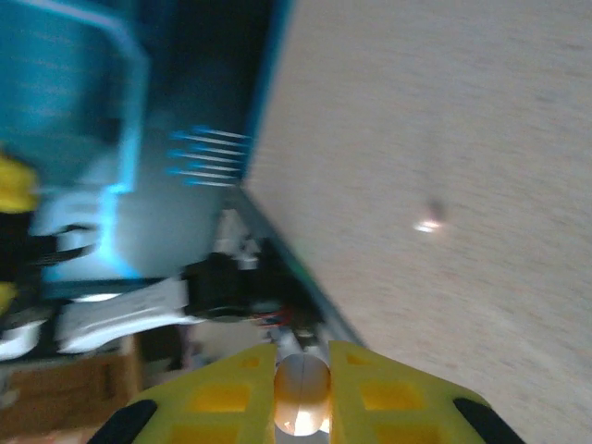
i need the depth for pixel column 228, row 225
78.4 cm
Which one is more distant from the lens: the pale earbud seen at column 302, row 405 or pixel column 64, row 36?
pixel column 64, row 36
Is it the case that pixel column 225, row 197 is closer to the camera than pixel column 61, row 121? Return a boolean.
false
